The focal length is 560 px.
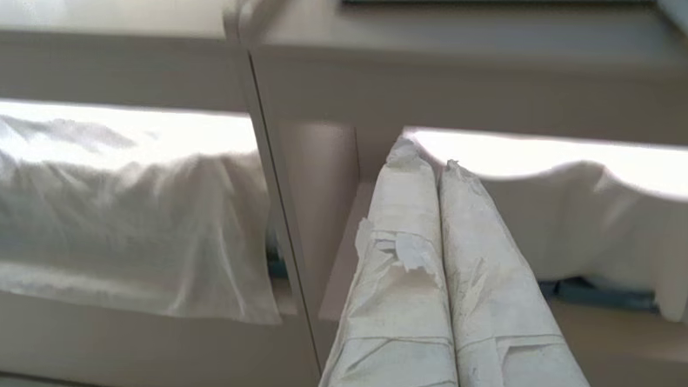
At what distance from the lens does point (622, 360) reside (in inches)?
32.91

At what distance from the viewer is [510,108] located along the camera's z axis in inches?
22.83

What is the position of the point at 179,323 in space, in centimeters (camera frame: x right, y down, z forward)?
(-29.2, 23.3, 102.7)

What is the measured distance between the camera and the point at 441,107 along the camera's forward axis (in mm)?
599

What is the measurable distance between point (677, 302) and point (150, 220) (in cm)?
83.7

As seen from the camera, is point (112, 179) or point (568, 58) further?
point (112, 179)

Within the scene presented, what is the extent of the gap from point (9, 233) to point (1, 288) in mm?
100

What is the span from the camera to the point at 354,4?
0.633m

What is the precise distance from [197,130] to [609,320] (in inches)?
29.29

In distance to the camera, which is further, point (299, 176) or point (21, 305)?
point (21, 305)

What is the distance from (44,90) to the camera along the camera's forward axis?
0.711 metres

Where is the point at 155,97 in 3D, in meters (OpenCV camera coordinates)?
(-0.218, -0.111, 0.682)

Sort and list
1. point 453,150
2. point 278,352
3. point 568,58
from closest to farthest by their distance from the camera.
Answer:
point 568,58 → point 453,150 → point 278,352

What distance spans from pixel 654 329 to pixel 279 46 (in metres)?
0.715

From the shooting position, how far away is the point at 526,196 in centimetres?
78.6

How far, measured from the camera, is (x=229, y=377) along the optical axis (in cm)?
113.4

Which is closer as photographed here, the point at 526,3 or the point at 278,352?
the point at 526,3

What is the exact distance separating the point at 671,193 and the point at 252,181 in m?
0.612

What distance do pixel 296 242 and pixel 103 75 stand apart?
1.060 ft

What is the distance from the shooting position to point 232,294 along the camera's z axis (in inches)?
37.35

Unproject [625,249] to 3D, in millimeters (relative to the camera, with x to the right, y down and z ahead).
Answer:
(413, 81, 791)

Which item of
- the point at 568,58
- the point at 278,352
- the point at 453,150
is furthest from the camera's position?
the point at 278,352

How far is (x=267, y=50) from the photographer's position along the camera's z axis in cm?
59.6
